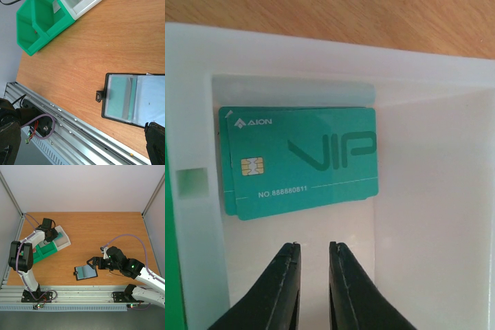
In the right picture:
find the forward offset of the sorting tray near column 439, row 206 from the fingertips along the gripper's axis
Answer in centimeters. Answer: 3.8
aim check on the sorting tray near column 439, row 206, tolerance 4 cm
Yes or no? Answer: No
